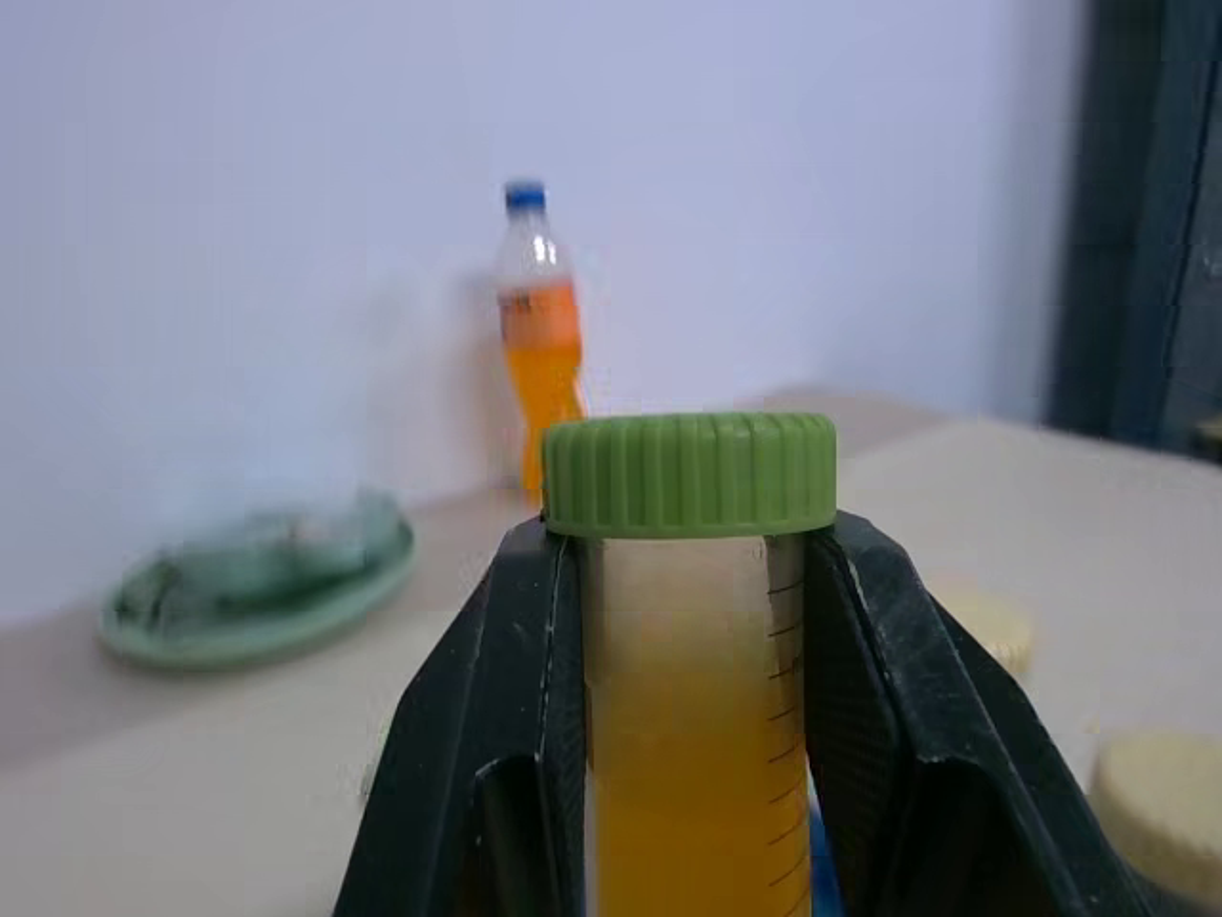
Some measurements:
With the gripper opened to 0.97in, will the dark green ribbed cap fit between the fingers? Yes.
